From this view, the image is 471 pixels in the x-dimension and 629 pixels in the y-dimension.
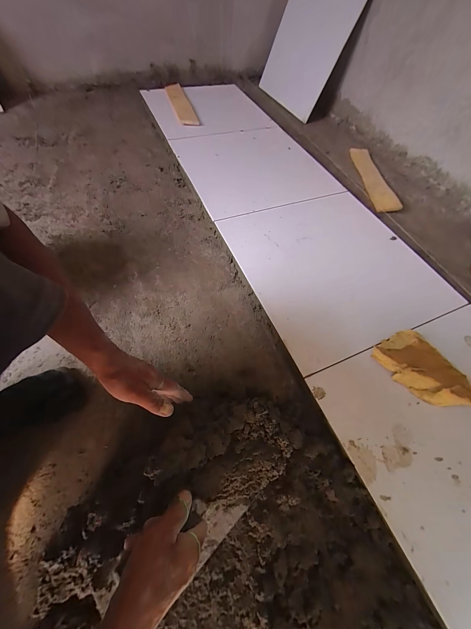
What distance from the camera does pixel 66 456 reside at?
0.41m

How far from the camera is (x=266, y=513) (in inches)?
13.91

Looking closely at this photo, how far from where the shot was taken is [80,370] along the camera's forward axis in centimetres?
48.5

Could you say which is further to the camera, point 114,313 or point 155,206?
point 155,206

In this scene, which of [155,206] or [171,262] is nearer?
[171,262]

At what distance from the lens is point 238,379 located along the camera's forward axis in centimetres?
49.4

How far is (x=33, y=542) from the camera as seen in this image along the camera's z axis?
35.0 centimetres

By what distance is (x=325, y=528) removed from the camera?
36.9 cm

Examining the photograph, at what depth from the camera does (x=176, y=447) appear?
34.3 cm

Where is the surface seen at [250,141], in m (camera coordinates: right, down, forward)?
(0.065, -0.726, 1.012)

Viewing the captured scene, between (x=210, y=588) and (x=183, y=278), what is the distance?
55.7 centimetres

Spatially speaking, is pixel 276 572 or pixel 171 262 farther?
pixel 171 262

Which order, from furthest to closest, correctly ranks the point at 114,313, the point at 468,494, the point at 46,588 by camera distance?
the point at 114,313
the point at 468,494
the point at 46,588

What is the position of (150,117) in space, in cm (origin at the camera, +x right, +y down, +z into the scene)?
(-41.9, -96.5, 118.0)

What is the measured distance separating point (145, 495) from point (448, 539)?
455 mm

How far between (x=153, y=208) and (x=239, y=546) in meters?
0.85

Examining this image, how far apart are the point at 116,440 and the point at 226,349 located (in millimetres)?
259

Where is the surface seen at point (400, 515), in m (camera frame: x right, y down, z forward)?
(0.256, 0.311, 0.373)

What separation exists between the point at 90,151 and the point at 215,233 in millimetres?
749

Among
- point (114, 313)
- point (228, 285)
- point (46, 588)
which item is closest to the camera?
point (46, 588)

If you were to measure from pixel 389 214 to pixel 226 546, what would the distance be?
102.5 centimetres

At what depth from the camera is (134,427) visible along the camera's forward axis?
1.413 feet

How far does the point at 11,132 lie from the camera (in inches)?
39.49
